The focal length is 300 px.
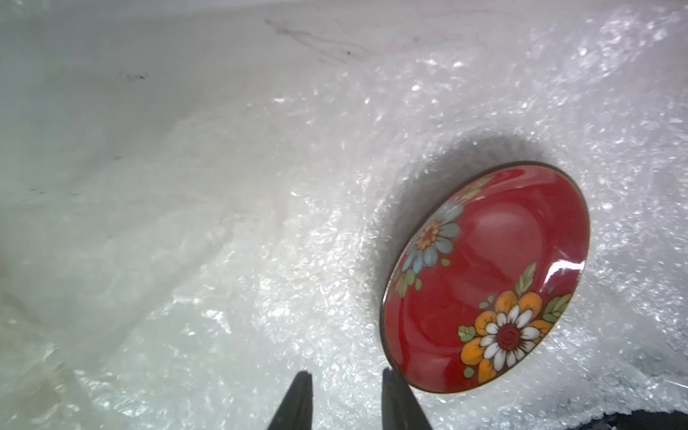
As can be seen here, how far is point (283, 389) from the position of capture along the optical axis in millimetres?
190

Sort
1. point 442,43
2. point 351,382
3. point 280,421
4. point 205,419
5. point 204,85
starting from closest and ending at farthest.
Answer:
1. point 280,421
2. point 204,85
3. point 442,43
4. point 205,419
5. point 351,382

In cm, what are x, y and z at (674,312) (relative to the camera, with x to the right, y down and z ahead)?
(36.3, 10.0, 31.4)

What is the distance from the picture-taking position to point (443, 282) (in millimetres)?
191

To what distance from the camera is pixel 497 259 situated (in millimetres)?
197

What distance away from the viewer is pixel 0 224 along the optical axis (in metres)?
0.120

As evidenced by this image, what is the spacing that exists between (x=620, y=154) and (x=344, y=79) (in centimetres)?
20.8

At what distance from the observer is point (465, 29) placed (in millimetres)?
145

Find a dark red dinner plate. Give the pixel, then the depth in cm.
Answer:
(487,277), 20.0 cm

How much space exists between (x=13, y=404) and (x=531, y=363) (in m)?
0.350

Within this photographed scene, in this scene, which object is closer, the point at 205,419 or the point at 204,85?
the point at 204,85

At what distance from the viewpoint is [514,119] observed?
0.171 meters

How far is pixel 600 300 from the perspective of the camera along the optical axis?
26.0 centimetres

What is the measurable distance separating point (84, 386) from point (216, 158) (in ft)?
0.419

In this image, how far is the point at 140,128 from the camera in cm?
12.3

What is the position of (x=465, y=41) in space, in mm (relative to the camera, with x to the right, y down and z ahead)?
(61, -81, 147)

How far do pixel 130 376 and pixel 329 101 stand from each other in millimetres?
165

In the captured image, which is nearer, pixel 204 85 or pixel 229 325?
pixel 204 85
